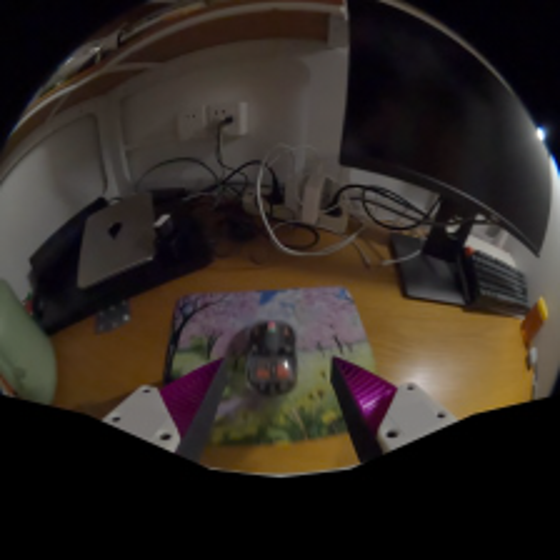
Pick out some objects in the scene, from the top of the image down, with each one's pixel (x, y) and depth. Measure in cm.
1. white wall socket: [236, 111]; 37.5 cm
2. white wall socket: [191, 121]; 39.2 cm
3. silver laptop: [121, 236]; 33.4 cm
4. colorful mouse pad: [326, 321]; 29.6 cm
5. black computer mouse: [271, 366]; 20.7 cm
6. orange plastic object: [283, 371]; 20.5 cm
7. orange plastic object: [263, 373]; 20.3 cm

